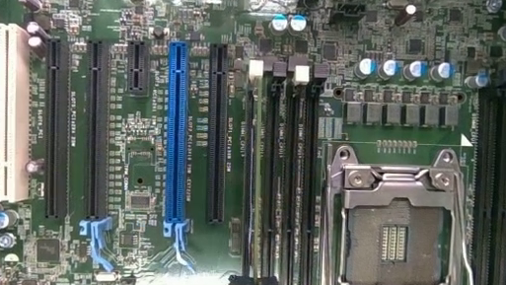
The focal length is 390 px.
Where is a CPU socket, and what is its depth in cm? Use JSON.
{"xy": [394, 245], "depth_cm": 20.7}
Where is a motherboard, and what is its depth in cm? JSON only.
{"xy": [328, 128], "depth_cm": 20.6}
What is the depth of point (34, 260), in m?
0.204
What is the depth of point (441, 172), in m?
0.204
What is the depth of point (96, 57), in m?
0.193
